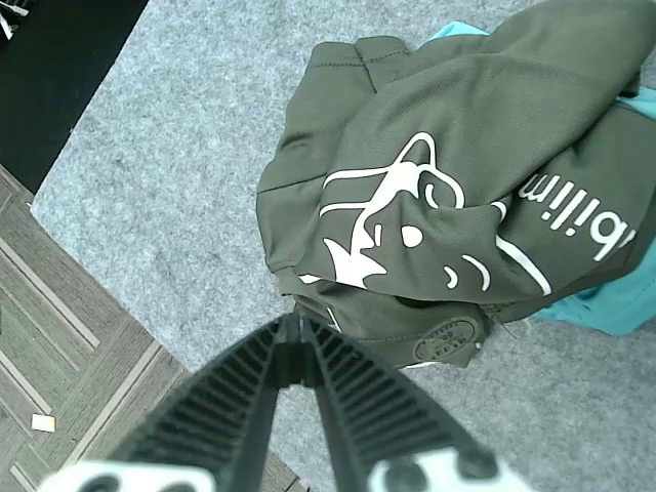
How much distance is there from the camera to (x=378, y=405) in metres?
0.093

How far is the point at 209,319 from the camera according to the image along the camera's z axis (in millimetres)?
323

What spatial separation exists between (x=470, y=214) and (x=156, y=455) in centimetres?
14.4

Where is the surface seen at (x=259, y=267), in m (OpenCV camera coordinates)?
(-0.045, 0.013, 0.313)

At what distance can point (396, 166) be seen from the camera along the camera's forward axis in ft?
0.686

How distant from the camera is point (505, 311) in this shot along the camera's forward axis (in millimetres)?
229

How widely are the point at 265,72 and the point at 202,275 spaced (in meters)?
0.147

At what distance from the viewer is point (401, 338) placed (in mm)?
232

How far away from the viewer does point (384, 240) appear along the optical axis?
7.95 inches

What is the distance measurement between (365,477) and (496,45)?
20.0 centimetres

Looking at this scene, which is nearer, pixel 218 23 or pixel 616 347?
pixel 616 347

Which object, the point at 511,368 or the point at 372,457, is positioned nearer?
the point at 372,457

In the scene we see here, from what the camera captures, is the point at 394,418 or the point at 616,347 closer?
the point at 394,418

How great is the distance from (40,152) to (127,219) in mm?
552

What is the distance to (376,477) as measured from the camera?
0.073 meters

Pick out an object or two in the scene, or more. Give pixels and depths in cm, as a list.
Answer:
- teal shirt (606, 297): 22.1 cm
- dark olive shirt (451, 196): 20.0 cm

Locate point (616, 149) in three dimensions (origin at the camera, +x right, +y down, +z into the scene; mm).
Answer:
(119, -40, 190)

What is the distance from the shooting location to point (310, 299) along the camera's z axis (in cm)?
27.8
